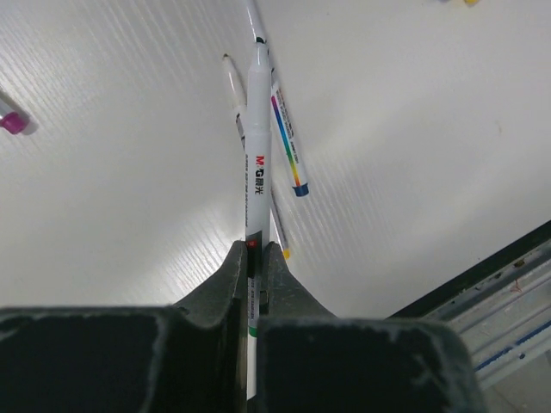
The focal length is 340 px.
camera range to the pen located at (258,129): 0.124 meters
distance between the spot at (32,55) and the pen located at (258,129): 0.137 meters
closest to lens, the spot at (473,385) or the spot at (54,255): the spot at (473,385)
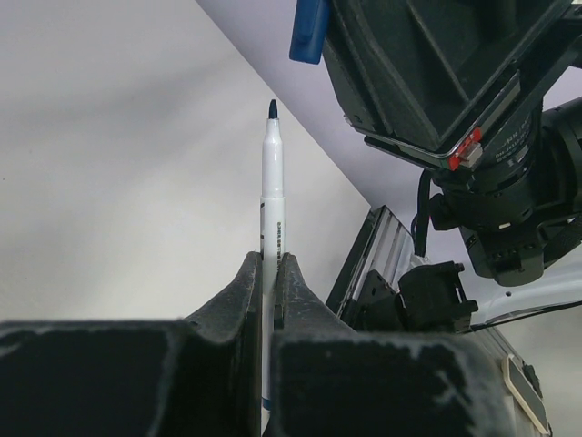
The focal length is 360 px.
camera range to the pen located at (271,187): 0.133 meters
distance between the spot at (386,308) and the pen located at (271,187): 0.371 meters
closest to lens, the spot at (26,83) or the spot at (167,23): the spot at (26,83)
